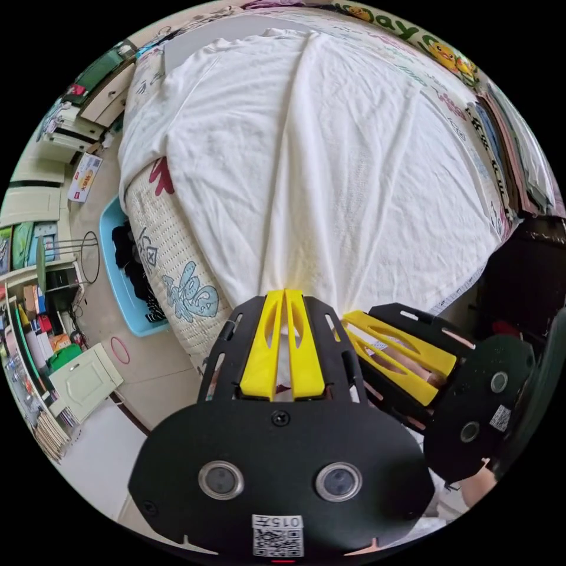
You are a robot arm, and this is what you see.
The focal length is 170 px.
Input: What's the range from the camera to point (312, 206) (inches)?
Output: From the viewpoint of this photo, point (312, 206) is 6 inches away.
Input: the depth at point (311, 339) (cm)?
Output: In camera coordinates, point (311, 339) has a depth of 8 centimetres.
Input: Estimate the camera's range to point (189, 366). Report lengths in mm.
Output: In camera coordinates, point (189, 366) has a depth of 824 millimetres.
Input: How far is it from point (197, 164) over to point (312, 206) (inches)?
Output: distance from point (197, 164) to point (312, 206) is roughly 6 inches
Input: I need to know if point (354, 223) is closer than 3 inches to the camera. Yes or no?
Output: No.
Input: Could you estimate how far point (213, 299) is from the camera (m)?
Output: The range from the camera to point (213, 299) is 0.20 metres.
